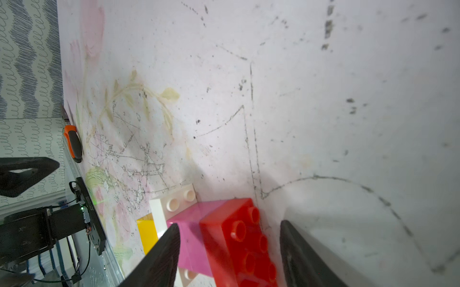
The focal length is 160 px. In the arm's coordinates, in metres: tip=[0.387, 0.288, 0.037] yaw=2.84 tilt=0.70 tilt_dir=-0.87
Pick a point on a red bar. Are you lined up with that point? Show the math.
Red bar: at (238, 238)
Where the gripper would land if it went straight down: (228, 232)
Gap right in the image ~ 0.011 m
Gap up in the image ~ 0.005 m, ignoring height (the point only appears below the landing spot because of the viewpoint)
Image right, in the arm's axes = (cos(yaw), sin(yaw)) = (cos(2.84), sin(2.84)) = (-0.955, 0.297)
Image up, in the arm's axes = (-sin(yaw), cos(yaw)) = (-0.297, -0.955)
Move = gap right * image right + gap up * image up = 0.011 * (-0.955, 0.297) + 0.005 * (-0.297, -0.955) = (-0.012, -0.002) m
Goal = tip + move = (0.387, 0.288) + (-0.012, -0.002) = (0.375, 0.286) m
Length of the move = sqrt((-0.012)**2 + (-0.002)**2) = 0.012 m
Lined up (within 0.02 m)? 0.012 < 0.02, so yes
